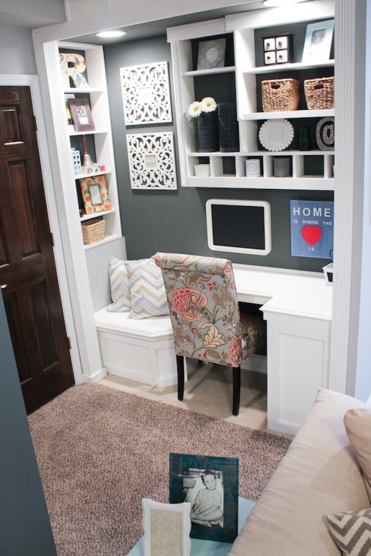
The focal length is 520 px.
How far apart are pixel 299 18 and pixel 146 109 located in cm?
127

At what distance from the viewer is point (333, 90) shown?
2803 mm

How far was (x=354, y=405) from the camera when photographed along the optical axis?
6.24 ft

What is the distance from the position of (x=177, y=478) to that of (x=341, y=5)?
1.99 metres

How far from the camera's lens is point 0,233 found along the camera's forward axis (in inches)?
121

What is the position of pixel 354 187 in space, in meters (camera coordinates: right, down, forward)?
(0.77, -0.41, 2.34)

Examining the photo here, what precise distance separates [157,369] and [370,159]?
1.96m

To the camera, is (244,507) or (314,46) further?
(314,46)

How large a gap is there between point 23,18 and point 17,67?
312mm

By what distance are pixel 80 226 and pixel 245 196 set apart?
1.14 m

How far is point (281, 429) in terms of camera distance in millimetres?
3004

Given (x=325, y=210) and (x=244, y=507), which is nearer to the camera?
(x=244, y=507)

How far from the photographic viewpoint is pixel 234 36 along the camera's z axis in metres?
2.98

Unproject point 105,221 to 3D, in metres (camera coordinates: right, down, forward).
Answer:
(-0.63, -0.45, 4.06)

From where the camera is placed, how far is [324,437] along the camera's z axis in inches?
68.4

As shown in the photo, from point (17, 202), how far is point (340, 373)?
2.12m

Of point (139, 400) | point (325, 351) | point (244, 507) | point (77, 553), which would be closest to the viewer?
point (244, 507)

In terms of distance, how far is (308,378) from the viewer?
2822 mm

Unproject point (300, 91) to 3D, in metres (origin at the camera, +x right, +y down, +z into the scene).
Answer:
(0.69, -1.11, 3.07)

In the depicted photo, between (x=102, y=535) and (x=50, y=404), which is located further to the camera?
(x=50, y=404)

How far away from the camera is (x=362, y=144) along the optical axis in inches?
91.7

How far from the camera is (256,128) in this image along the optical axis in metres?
3.25

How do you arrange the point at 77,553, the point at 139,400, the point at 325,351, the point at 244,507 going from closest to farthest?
the point at 244,507 < the point at 77,553 < the point at 325,351 < the point at 139,400
